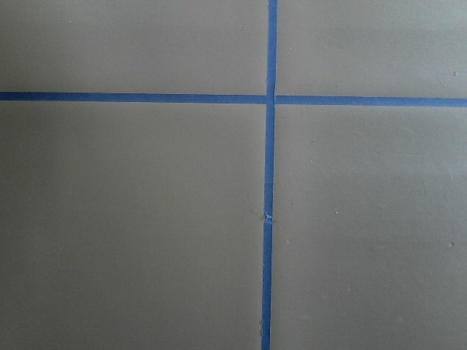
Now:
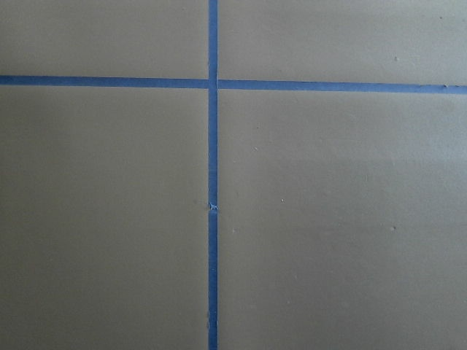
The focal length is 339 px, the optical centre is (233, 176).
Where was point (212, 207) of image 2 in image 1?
[267, 217]
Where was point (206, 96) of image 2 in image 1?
[263, 111]
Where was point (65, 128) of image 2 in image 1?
[134, 141]
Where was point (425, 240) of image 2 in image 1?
out of view
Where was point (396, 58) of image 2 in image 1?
[455, 73]
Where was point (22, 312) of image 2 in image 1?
[89, 309]
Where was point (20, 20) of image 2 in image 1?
[98, 43]
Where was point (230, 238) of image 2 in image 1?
[285, 248]
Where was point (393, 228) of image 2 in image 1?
[451, 244]
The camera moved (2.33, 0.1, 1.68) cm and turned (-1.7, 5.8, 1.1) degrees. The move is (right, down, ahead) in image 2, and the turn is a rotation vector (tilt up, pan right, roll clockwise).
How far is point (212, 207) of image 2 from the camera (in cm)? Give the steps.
Same point in image 1: (267, 217)
Lens distortion: small
Corrected for the turn = (267, 217) rotated by (1.7, -5.8, -1.1) degrees = (233, 206)
Disparity in x = 233 - 212 = 21 px
Pixels from centre = 233 - 233 = 0 px
Depth = (focal length * move right - pixels from centre * move ahead) / disparity = (339 * 2.33 - 0 * 1.68) / 21 = (789.87 - 0) / 21 = 789.87 / 21 = 37.6 cm
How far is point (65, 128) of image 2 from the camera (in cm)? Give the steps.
Same point in image 1: (134, 141)
Lens distortion: small
Corrected for the turn = (134, 141) rotated by (1.7, -5.8, -1.1) degrees = (94, 132)
Disparity in x = 94 - 65 = 29 px
Pixels from centre = 94 - 233 = -139 px
Depth = (focal length * move right - pixels from centre * move ahead) / disparity = (339 * 2.33 - (-139) * 1.68) / 29 = (789.87 - (-233.52)) / 29 = 1023.39 / 29 = 35.3 cm
